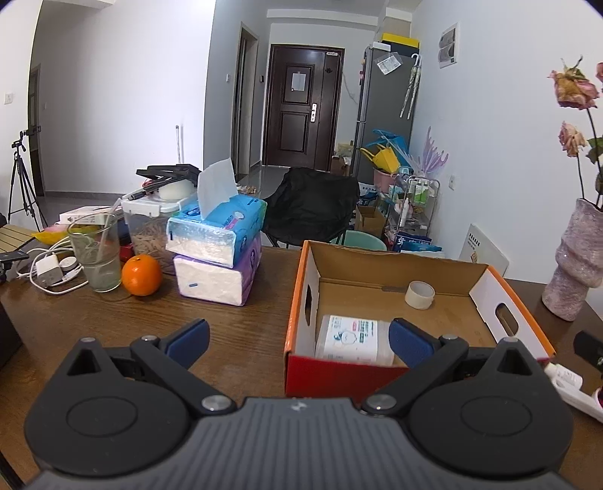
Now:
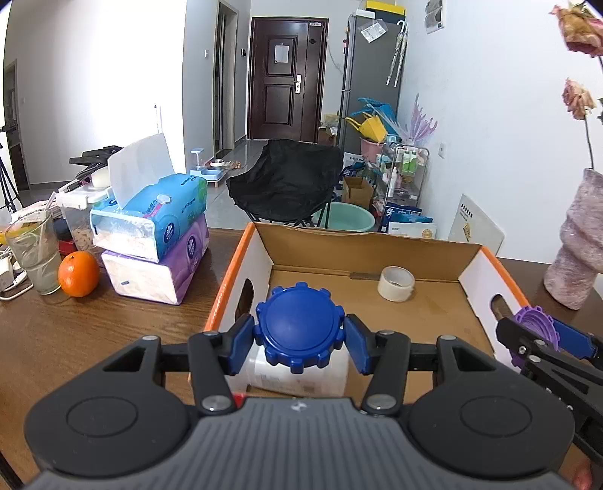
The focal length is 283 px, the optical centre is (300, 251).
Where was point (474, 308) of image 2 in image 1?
[482, 316]
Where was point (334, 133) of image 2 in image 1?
[347, 162]
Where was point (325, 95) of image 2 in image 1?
[339, 125]
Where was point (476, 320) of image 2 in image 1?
[484, 325]
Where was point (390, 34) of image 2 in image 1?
[404, 67]
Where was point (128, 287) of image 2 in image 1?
[195, 289]
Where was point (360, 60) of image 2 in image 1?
[375, 92]
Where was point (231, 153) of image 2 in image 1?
[246, 178]
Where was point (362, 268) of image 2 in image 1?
[392, 282]
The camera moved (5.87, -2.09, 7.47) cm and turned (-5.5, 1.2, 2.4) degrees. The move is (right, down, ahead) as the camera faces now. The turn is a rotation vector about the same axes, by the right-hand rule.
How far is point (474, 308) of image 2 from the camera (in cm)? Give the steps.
Match in image 1: (482, 316)
Lens distortion: too large to triangulate
Depth ~ 32.8 cm
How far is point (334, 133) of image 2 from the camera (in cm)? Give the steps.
Match in image 1: (347, 162)
Lens distortion: too large to triangulate
Depth ~ 360.4 cm
